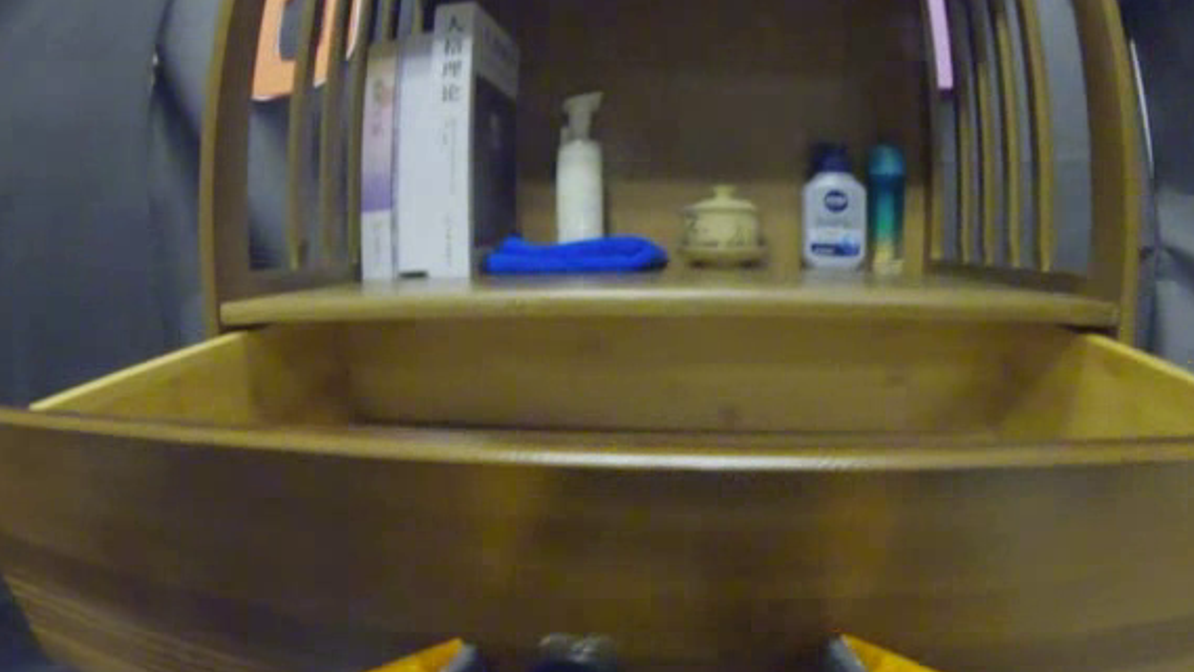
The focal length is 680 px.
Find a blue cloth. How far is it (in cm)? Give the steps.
Pixel: (590, 257)
Endpoints: (489, 255), (666, 255)
Span in pixels = 666 - 489 = 177 px
Real span ≈ 14.6 cm
Depth = focal length * real span / span in pixels = 680 * 14.6 / 177 = 56.1 cm
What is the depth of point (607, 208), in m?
0.672
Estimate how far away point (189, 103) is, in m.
0.880
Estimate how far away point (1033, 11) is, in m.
0.360
